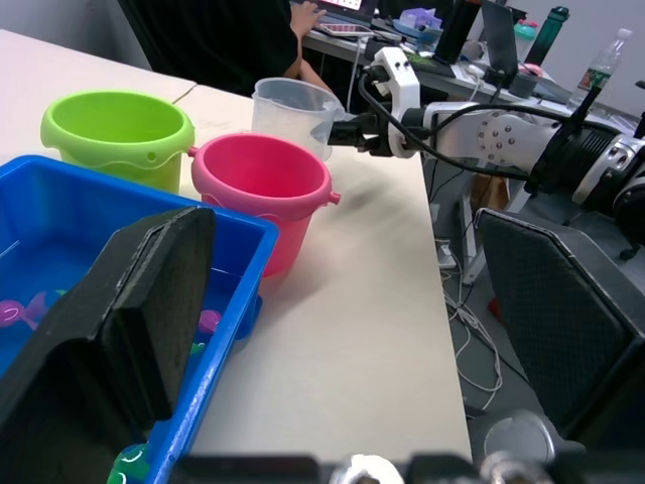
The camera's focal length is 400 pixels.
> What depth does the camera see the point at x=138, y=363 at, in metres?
0.061m.
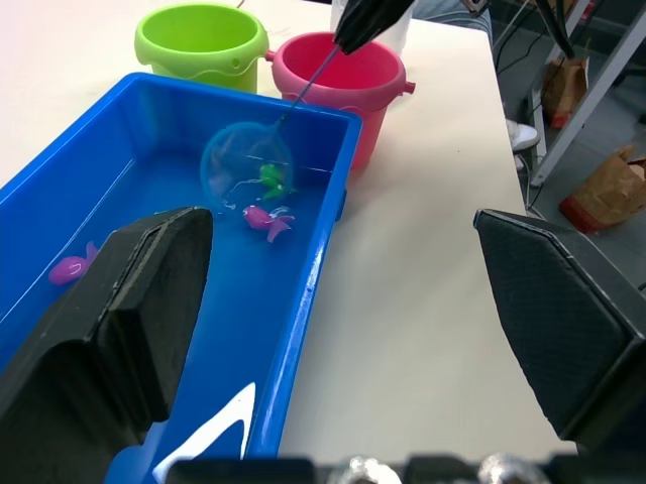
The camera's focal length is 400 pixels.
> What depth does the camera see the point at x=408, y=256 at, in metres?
0.282m.
